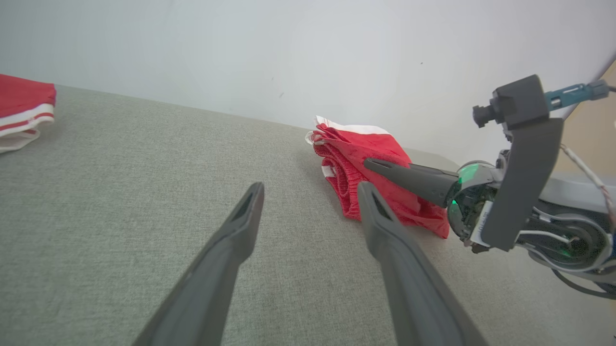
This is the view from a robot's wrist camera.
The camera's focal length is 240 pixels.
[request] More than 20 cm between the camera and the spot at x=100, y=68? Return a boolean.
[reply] true
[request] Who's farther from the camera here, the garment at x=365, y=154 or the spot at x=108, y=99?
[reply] When the garment at x=365, y=154 and the spot at x=108, y=99 are compared by camera distance, the farther is the spot at x=108, y=99.
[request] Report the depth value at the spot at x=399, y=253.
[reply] The spot at x=399, y=253 lies at roughly 7.0 cm from the camera.
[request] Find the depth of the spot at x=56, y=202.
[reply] From where the picture was taken, the spot at x=56, y=202 is about 16.2 cm away.
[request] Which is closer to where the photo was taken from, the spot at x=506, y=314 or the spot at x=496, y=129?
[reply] Of the two, the spot at x=506, y=314 and the spot at x=496, y=129, the one nearest the camera is the spot at x=506, y=314.
